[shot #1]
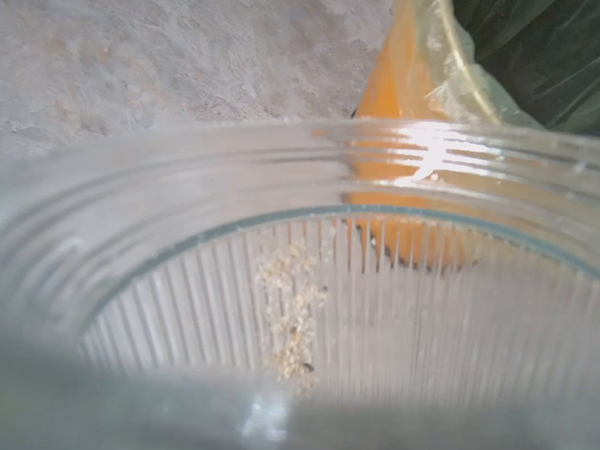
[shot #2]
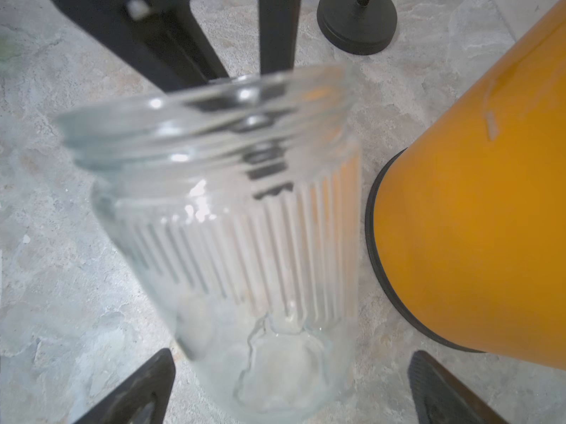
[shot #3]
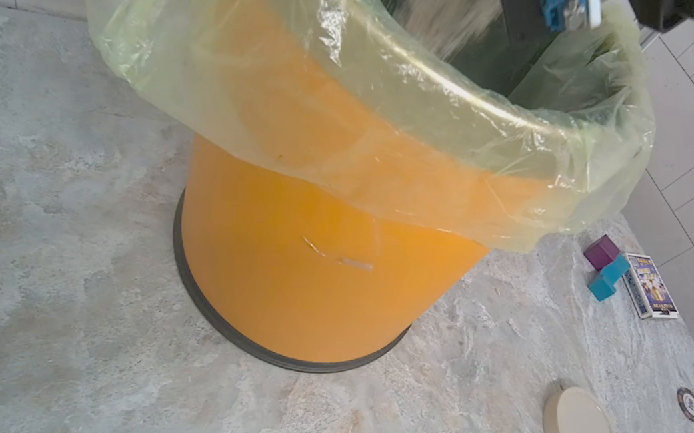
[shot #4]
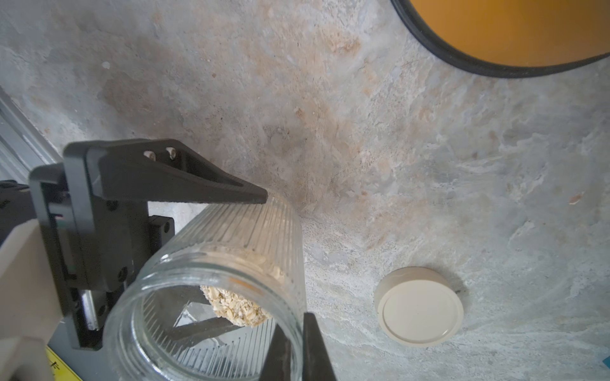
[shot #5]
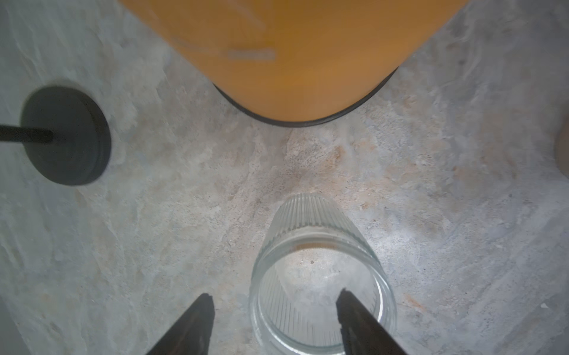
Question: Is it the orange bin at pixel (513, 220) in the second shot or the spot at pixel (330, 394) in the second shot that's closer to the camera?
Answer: The orange bin at pixel (513, 220) in the second shot

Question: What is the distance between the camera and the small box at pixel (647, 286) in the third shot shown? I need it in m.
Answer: 0.559 meters

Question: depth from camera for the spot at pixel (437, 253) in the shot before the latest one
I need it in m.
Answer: 0.218 meters

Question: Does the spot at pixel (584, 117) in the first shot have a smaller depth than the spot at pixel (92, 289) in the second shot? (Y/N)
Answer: N

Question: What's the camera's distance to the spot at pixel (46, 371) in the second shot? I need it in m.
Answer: 0.214 meters

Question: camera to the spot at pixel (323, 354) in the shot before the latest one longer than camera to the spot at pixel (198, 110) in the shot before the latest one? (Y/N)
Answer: N

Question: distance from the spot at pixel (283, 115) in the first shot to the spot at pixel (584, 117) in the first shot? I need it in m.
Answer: 0.319 meters

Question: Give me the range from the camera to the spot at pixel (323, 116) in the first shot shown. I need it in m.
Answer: 0.477 meters

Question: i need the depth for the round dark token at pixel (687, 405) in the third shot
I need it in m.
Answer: 0.490 meters

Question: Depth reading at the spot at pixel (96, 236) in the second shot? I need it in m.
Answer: 0.251 meters

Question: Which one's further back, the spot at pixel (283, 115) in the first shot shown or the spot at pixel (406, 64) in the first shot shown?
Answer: The spot at pixel (283, 115) in the first shot shown

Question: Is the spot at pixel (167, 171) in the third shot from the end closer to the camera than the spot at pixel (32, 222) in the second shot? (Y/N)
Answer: N

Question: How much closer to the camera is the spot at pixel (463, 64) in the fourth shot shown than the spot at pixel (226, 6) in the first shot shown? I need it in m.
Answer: 0.331 meters

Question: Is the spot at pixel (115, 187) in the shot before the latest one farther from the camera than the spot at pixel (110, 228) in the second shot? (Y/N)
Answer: N

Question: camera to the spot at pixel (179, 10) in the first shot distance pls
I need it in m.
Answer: 0.494 meters

